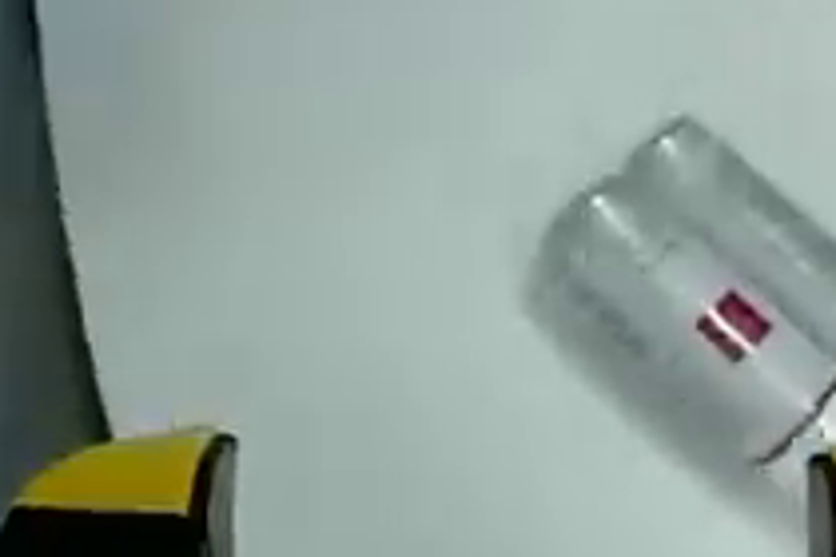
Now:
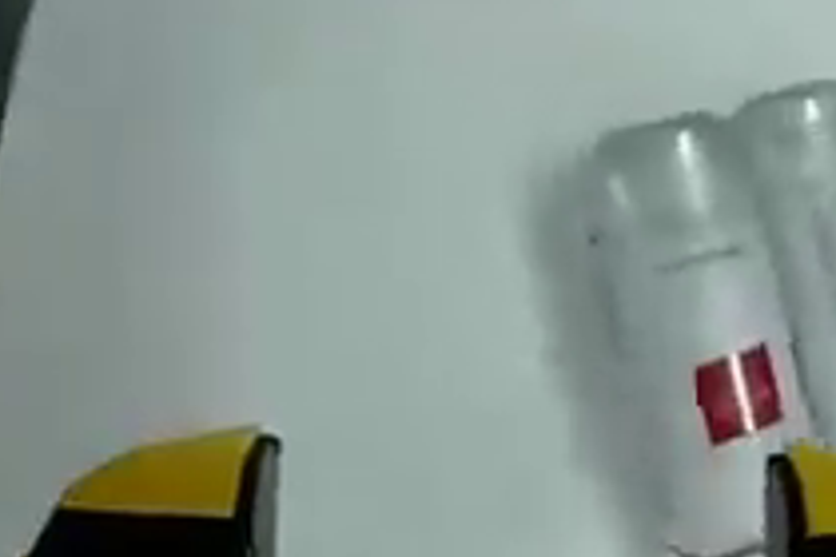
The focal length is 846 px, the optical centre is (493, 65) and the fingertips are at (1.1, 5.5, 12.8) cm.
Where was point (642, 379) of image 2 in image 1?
[665, 353]
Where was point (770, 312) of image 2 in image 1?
[719, 271]
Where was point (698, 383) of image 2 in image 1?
[704, 335]
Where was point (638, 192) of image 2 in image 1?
[591, 248]
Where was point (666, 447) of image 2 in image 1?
[707, 386]
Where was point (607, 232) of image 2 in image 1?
[585, 282]
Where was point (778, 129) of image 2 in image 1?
[657, 163]
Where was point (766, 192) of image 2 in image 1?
[673, 204]
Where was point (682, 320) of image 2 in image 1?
[667, 306]
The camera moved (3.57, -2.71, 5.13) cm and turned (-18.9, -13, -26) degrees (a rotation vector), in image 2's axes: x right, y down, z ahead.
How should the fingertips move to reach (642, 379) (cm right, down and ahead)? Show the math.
Same point in image 1: (665, 353)
Lens distortion: large, but it mostly cancels out here
Without the rotation = (665, 353) rotated by (18.9, 13, 26) degrees = (769, 167)
Shift in y = 167 - 379 = -212 px
Pixels from centre = 167 - 65 = 102 px
Depth = (focal length × move down - pixels from centre × move ahead) / shift = (846 × (-2.71) - 102 × 5.13) / (-212) = (-2292.66 - 523.26) / (-212) = -2815.92 / (-212) = 13.3 cm
Right of the camera ≈ 2.5 cm
Down from the camera ≈ 5.3 cm
From the fingertips = (right, down, depth) - fingertips = (2.5, 5.3, 13.3) - (1.1, 5.5, 12.8) = (1.4, -0.2, 0.5) cm
Would closing now pinch that exact spot? maybe
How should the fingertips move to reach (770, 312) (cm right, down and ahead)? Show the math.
Same point in image 1: (719, 271)
Lens distortion: large, but it mostly cancels out here
Without the rotation = (719, 271) rotated by (18.9, 13, 26) degrees = (862, 126)
Shift in y = 126 - 312 = -186 px
Pixels from centre = 126 - 65 = 61 px
Depth = (focal length × move down - pixels from centre × move ahead) / shift = (846 × (-2.71) - 61 × 5.13) / (-186) = (-2292.66 - 312.93) / (-186) = -2605.59 / (-186) = 14.0 cm
Right of the camera ≈ 4.9 cm
Down from the camera ≈ 4.4 cm
From the fingertips = (right, down, depth) - fingertips = (4.9, 4.4, 14.0) - (1.1, 5.5, 12.8) = (3.8, -1.1, 1.2) cm
Would closing now pinch that exact spot? maybe
